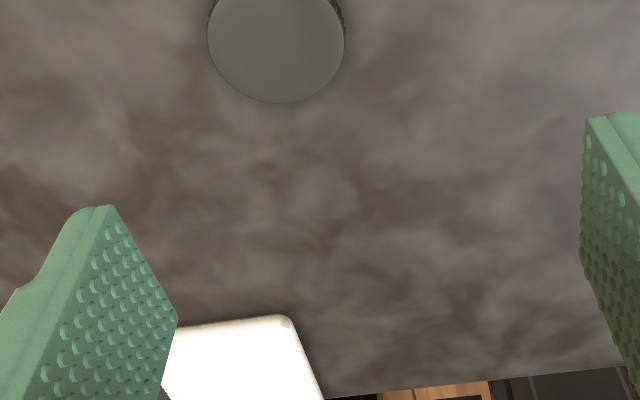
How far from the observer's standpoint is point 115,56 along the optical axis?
1.040 feet

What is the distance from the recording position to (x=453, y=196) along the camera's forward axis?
37.1 cm

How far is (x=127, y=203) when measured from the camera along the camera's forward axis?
0.381 m

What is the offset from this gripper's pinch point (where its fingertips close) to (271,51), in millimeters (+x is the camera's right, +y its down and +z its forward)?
(-31, -80, 168)

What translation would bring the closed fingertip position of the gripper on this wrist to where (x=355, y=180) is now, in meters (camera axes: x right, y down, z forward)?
(0.015, -0.019, 0.234)

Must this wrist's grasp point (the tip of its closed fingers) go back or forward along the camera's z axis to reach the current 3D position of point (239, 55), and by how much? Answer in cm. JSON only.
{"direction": "forward", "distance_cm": 17.0}

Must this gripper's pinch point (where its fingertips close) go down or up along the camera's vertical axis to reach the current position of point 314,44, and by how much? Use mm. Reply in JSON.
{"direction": "up", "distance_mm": 83}

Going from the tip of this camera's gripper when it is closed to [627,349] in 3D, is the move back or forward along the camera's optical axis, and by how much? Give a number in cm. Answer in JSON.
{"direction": "back", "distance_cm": 2.2}

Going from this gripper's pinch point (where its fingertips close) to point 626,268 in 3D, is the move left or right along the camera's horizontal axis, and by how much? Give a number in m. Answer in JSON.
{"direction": "right", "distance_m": 0.044}

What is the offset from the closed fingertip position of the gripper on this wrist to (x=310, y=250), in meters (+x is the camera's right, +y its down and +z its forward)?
(-0.013, 0.027, 0.273)

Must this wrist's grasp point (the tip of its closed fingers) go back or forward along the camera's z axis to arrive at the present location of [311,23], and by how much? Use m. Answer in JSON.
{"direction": "forward", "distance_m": 0.158}

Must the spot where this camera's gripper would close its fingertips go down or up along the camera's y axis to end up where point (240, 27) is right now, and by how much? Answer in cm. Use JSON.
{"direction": "up", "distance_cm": 9.0}

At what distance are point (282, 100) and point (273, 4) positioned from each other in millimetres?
52

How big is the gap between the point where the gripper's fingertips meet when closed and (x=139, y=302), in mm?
49

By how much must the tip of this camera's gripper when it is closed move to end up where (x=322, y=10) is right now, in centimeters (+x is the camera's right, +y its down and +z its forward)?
(-0.6, -9.6, 15.4)

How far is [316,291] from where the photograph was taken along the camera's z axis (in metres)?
0.429

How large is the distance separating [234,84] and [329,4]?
65mm

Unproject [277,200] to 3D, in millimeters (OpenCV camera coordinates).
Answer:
(-27, 0, 377)

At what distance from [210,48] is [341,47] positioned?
0.065 m

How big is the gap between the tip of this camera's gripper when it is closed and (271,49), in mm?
188
